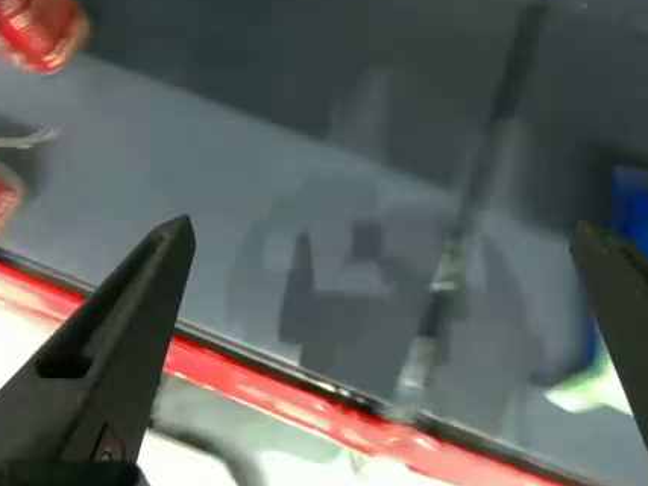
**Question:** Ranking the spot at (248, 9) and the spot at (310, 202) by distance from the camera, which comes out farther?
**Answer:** the spot at (248, 9)

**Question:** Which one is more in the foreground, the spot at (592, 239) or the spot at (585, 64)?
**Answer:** the spot at (592, 239)

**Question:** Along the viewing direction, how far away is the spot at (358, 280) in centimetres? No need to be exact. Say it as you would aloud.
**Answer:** twenty-nine centimetres

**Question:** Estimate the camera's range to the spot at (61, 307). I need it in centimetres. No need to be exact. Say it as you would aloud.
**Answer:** twenty-nine centimetres

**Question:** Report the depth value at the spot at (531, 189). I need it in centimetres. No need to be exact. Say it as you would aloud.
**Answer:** thirty centimetres

